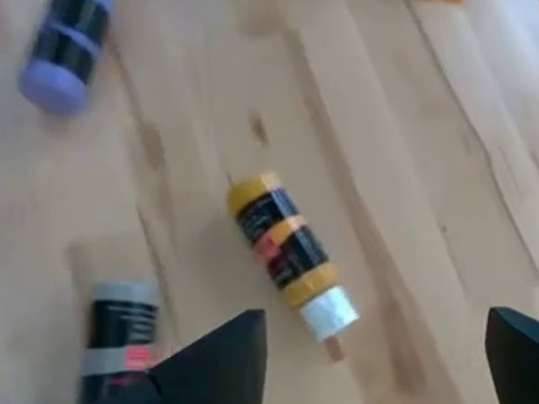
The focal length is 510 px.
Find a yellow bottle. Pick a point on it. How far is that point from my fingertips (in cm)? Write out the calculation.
Where the fingertips would meet: pixel (390, 333), depth ≈ 10.9 cm
Yellow bottle: pixel (290, 256), depth ≈ 27.4 cm
Forward = object depth − fingertip depth = 27.4 − 10.9 = 16.5 cm
Right of the fingertips ≈ -3.8 cm
Down from the fingertips ≈ -1.4 cm
Distance = √(forward² + right² + down²) = √(16.5² + (-3.8)² + (-1.4)²) = 17.0 cm
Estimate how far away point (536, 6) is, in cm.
40.2
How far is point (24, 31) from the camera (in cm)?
31.1
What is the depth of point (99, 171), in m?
0.297
